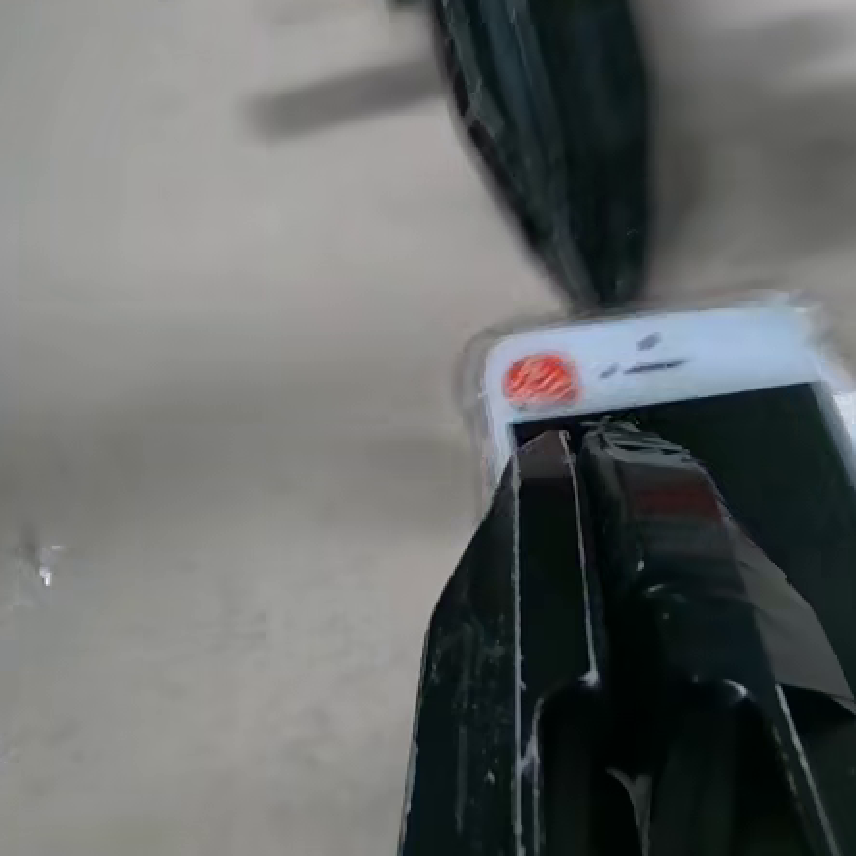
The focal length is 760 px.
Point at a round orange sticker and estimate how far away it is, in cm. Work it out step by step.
Pixel: (544, 380)
Edges: (504, 379), (577, 379)
Apparent span = 577 - 504 = 73 px
True span ~ 1.1 cm
Depth = focal length * true span / apparent span = 760 * 1.1 / 73 = 11.5 cm
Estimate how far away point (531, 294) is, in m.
0.128
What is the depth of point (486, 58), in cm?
11.9
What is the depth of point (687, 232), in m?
0.134
